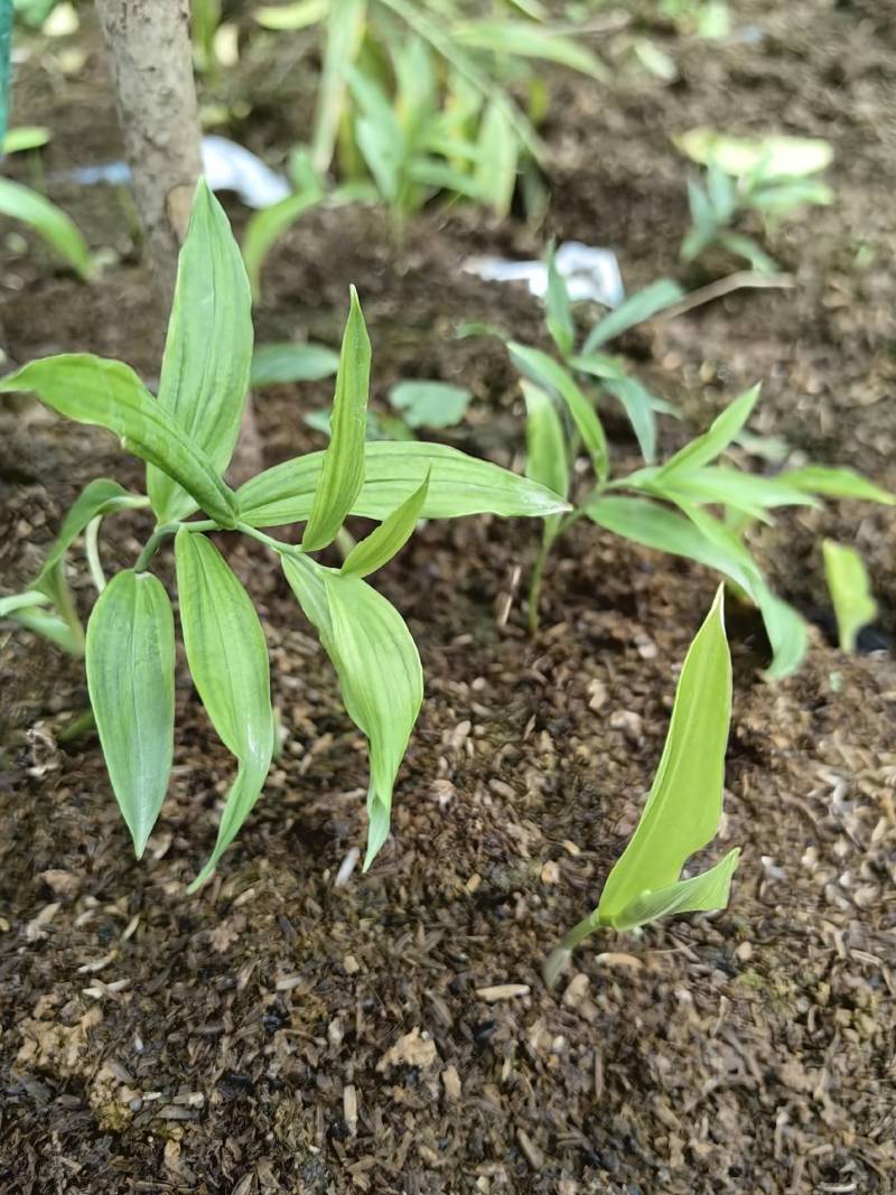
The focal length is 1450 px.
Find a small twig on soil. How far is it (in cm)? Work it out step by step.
Pixel: (726, 289)
Edges: (654, 317), (791, 273)
Size in pixels = sqrt((791 - 654)^2 + (317 - 273)^2) = 144 px
True size: about 6.0 cm
Depth = focal length * true size / size in pixels = 1450 * 6.0 / 144 = 60.4 cm
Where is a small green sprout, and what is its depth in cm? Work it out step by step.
Pixel: (674, 809)
Edges: (552, 985), (720, 587)
Size in pixels = sqrt((720 - 552)^2 + (985 - 587)^2) = 432 px
True size: about 9.6 cm
Depth = focal length * true size / size in pixels = 1450 * 9.6 / 432 = 32.2 cm
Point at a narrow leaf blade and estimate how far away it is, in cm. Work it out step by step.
Pixel: (134, 693)
Edges: (129, 569), (141, 853)
Size in pixels = sqrt((141 - 129)^2 + (853 - 569)^2) = 284 px
True size: about 6.5 cm
Depth = focal length * true size / size in pixels = 1450 * 6.5 / 284 = 33.2 cm
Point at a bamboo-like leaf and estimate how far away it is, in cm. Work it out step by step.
Pixel: (225, 675)
Edges: (203, 535), (203, 884)
Size in pixels = 884 - 535 = 349 px
True size: about 7.9 cm
Depth = focal length * true size / size in pixels = 1450 * 7.9 / 349 = 32.8 cm
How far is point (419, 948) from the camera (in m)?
0.376
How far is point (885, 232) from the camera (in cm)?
63.2
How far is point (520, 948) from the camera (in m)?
0.378
